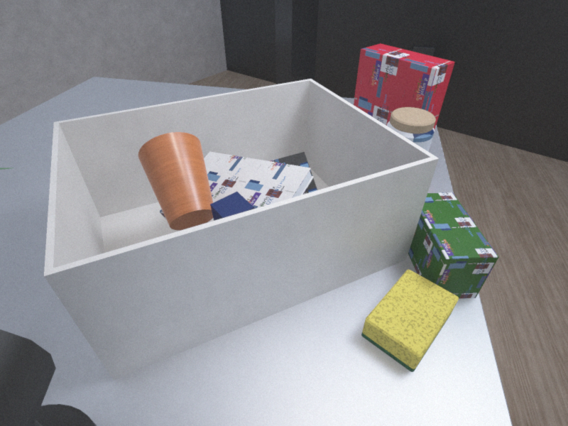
The image puts the sponge at (409, 319) at a depth of 391 mm.
The estimated depth of the box at (451, 247) from the camera is 416 mm.
Going straight from the cup at (178, 178) to the box at (451, 247) covers 331 mm.
